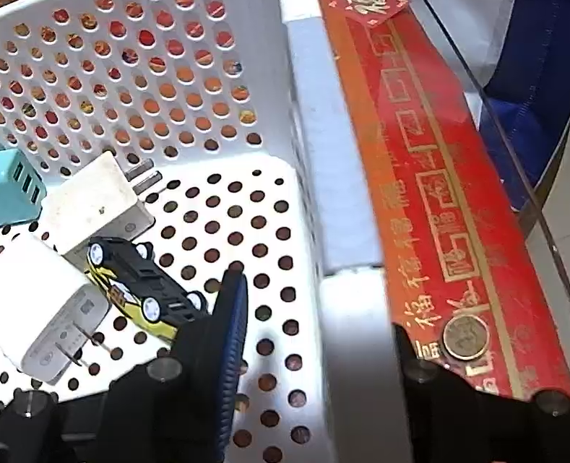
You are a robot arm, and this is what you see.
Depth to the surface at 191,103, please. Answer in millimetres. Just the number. 204
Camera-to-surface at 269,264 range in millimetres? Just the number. 205
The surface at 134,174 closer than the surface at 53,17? no
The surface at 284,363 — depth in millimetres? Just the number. 185
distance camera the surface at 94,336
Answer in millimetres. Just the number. 199
